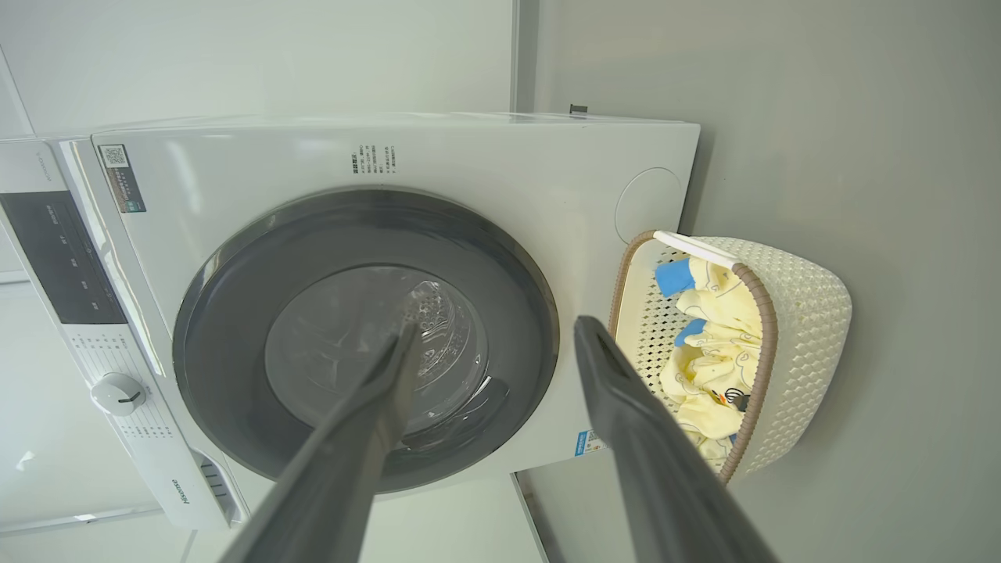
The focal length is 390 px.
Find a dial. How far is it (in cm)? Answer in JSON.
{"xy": [116, 393], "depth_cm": 42.9}
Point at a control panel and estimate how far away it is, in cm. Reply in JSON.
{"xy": [62, 259], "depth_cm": 36.8}
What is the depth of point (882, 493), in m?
0.362
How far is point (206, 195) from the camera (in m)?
0.377
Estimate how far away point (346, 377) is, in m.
0.552
